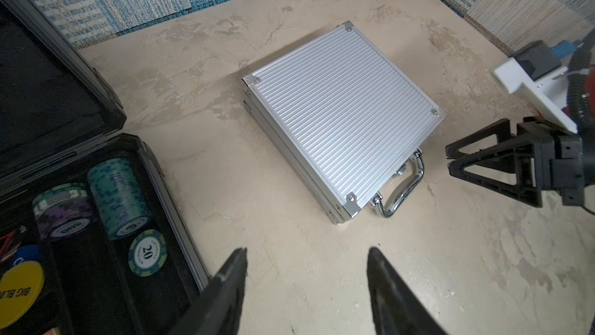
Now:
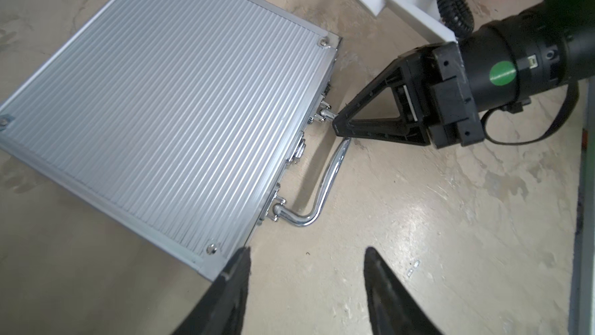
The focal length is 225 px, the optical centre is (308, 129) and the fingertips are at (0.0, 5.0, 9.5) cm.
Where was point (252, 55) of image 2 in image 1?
[390, 101]
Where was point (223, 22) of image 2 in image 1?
[377, 75]
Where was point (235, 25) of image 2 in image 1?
[383, 79]
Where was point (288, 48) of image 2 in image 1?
[412, 106]
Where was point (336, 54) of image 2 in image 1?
[440, 123]
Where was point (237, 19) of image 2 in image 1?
[385, 76]
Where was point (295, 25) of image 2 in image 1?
[419, 94]
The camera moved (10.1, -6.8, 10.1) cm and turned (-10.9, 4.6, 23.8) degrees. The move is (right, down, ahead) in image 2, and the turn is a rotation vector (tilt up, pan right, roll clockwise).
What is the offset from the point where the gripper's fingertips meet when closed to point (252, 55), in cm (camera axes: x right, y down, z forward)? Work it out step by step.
Same point in image 1: (390, 101)
Lens distortion: small
With the camera's turn undone = (390, 101) rotated by (10.9, -4.6, -23.8) degrees = (347, 30)
Parallax in x = 347 − 252 = 95 px
Pixels from centre = 347 − 308 = 39 px
Depth = (focal length × move right − pixels from centre × move ahead) / parallax = (225 × 10.1 − 39 × 10.1) / 95 = (2272.5 − 393.9) / 95 = 1878.6 / 95 = 19.8 cm
Right of the camera ≈ -4.9 cm
Down from the camera ≈ -6.2 cm
From the fingertips = (right, down, depth) − fingertips = (-4.9, -6.2, 19.8) − (0.0, 5.0, 9.5) = (-4.9, -11.2, 10.3) cm
Would the fingertips close on that exact spot? no
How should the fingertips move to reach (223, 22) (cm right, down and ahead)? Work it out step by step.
Same point in image 1: (377, 75)
Lens distortion: small
With the camera's turn undone = (377, 75) rotated by (10.9, -4.6, -23.8) degrees = (324, 8)
Parallax in x = 324 − 223 = 101 px
Pixels from centre = 324 − 308 = 16 px
Depth = (focal length × move right − pixels from centre × move ahead) / parallax = (225 × 10.1 − 16 × 10.1) / 101 = (2272.5 − 161.6) / 101 = 2110.9 / 101 = 20.9 cm
Right of the camera ≈ -7.9 cm
Down from the camera ≈ -9.3 cm
From the fingertips = (right, down, depth) − fingertips = (-7.9, -9.3, 20.9) − (0.0, 5.0, 9.5) = (-7.9, -14.3, 11.4) cm
Would the fingertips close on that exact spot? no
